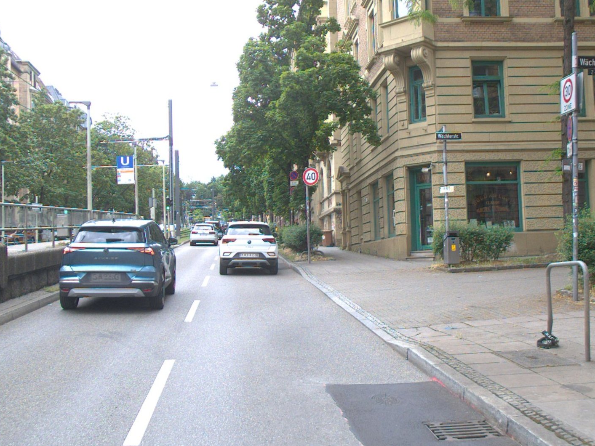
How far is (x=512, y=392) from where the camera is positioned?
18.4ft

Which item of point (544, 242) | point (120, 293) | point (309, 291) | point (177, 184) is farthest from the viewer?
point (177, 184)

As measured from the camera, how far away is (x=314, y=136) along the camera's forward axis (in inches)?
1037

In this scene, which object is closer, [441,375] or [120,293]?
[441,375]

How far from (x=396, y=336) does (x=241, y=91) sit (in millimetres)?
18161

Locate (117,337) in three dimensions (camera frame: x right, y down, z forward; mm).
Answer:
(-2423, 1471, 9119)

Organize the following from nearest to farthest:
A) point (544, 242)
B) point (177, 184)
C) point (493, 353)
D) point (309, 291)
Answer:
point (493, 353) → point (309, 291) → point (544, 242) → point (177, 184)

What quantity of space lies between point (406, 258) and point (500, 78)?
22.3ft

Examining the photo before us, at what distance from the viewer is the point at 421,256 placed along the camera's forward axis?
907 inches

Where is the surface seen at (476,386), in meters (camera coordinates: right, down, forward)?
(1.57, 1.37, 5.98)

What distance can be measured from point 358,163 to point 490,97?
6.59 meters

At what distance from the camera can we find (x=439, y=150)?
22892 millimetres

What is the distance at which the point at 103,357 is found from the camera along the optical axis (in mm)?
7824

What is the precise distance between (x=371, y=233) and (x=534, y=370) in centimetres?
2258

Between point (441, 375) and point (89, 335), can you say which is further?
point (89, 335)

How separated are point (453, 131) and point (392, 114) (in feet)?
8.90

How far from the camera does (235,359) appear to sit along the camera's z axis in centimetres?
775

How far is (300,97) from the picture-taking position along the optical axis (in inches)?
897

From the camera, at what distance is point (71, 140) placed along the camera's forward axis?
63.9 meters

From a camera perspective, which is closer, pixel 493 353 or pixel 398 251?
pixel 493 353

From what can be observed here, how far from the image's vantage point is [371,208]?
94.7 ft

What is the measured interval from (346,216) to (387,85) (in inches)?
403

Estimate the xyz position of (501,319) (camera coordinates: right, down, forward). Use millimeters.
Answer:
(2923, 1322, 9762)
